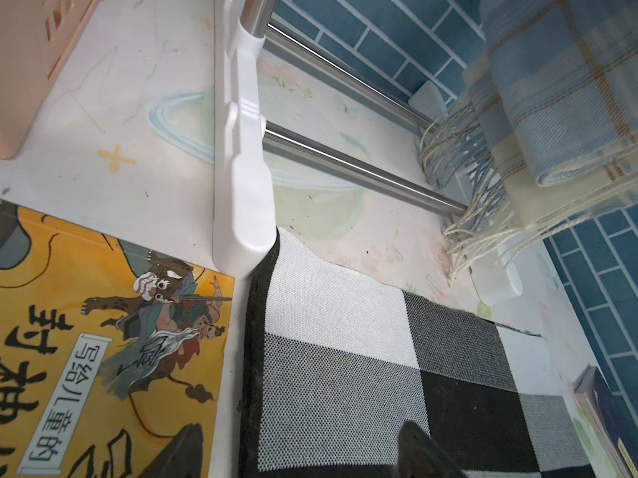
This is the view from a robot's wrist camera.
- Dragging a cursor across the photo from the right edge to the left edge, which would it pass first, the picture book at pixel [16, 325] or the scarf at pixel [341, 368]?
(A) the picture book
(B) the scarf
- B
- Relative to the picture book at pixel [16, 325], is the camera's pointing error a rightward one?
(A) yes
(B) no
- A
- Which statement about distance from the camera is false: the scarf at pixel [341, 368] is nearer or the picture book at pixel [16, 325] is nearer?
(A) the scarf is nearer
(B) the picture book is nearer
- A
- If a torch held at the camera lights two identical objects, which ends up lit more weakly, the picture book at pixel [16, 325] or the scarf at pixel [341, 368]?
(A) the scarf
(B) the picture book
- A
